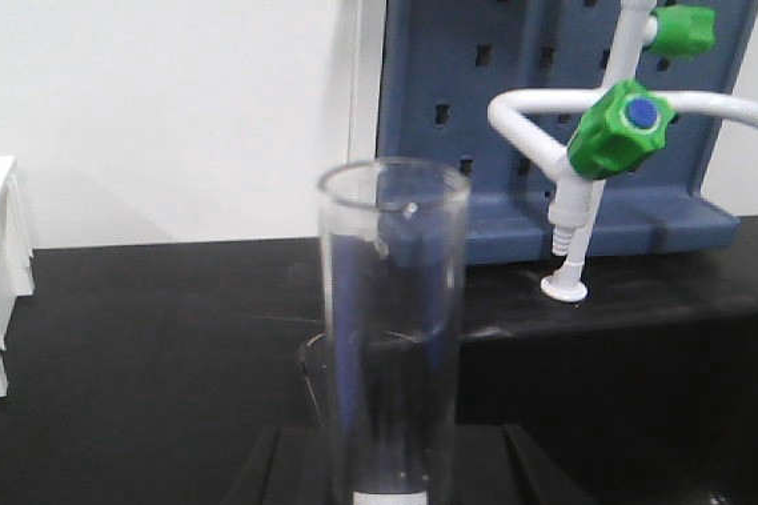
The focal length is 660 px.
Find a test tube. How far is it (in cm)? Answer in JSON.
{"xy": [394, 212], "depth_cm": 8.4}
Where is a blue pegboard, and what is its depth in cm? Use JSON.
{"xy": [453, 52], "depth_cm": 58.7}
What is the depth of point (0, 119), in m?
0.552
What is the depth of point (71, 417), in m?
0.449
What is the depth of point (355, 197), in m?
0.087
